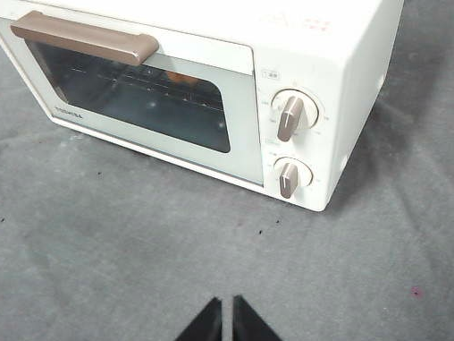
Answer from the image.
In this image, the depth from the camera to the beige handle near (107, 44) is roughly 31.9 cm.
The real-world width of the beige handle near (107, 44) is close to 2.5 cm.
